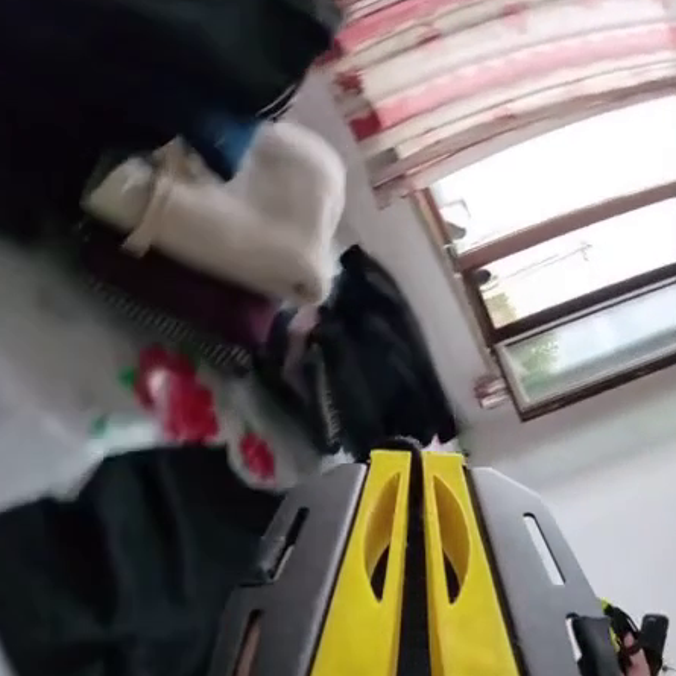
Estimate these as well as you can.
Prompt: How far is point x=526, y=180 from me, looking through this camera? Report lengths in feet. Roughly is fine. Leave out the unit.
Response: 5

Prompt: Depth estimate for point x=628, y=255, please. Report lengths in feet. Roughly is fine. Leave out the unit.
Response: 6

Prompt: Compute the depth of point x=477, y=371 in camera coordinates. Report lengths in feet. Roughly is fine. Leave out the unit.
Response: 7

Prompt: Checking: how far is point x=347, y=306 from my camera right now? Report lengths in feet. Roughly is fine. Leave out the unit.
Response: 2

Prompt: Report the depth value at point x=559, y=224. Report lengths in feet. Roughly is fine. Leave out the unit.
Response: 6

Prompt: Tell me which of point x=356, y=617 and point x=201, y=500 is more distant from the lens.
Response: point x=201, y=500

